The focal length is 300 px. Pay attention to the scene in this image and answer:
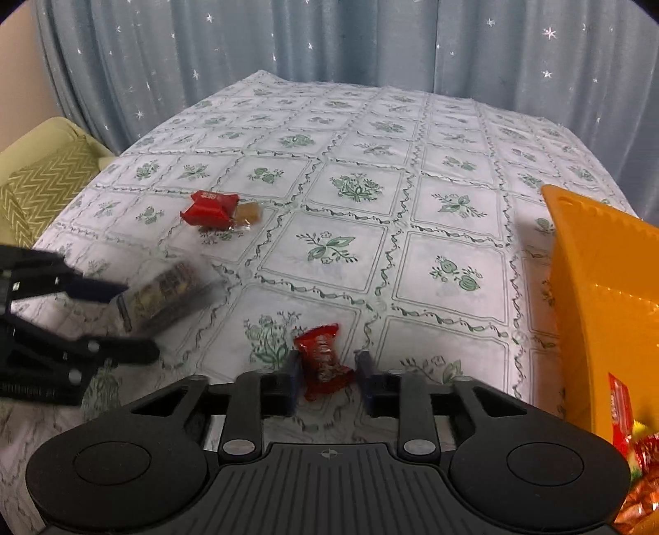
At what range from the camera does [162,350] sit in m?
0.183

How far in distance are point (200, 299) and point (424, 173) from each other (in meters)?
0.248

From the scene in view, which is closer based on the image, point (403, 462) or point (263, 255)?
point (403, 462)

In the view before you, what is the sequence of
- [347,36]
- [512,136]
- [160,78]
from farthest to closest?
[160,78] > [347,36] > [512,136]

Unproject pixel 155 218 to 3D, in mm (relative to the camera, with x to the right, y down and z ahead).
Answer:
(-180, -70, 284)

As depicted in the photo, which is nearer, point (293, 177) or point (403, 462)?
point (403, 462)

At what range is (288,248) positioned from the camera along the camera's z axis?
0.239 metres

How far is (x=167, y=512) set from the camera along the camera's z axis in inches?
1.40

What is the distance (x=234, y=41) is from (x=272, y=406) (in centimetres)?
87.6

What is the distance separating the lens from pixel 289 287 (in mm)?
212

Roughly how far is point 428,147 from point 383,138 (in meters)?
0.059

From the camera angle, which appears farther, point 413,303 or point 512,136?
point 512,136

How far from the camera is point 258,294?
0.211 meters

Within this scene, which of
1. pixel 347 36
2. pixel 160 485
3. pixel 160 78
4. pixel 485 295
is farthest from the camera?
pixel 160 78

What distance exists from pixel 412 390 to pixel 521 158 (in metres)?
0.397

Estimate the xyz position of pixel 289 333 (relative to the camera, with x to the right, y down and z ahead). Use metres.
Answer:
(-0.023, 0.030, 0.189)

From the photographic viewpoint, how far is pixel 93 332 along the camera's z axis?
19.4 cm

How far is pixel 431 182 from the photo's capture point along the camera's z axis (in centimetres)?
28.9

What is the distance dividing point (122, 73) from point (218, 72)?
0.443 m

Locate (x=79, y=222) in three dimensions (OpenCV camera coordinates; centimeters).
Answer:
(-32.7, -8.3, 30.5)

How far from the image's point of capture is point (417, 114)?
426 millimetres

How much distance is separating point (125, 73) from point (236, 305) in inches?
44.11

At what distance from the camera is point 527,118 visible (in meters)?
0.463
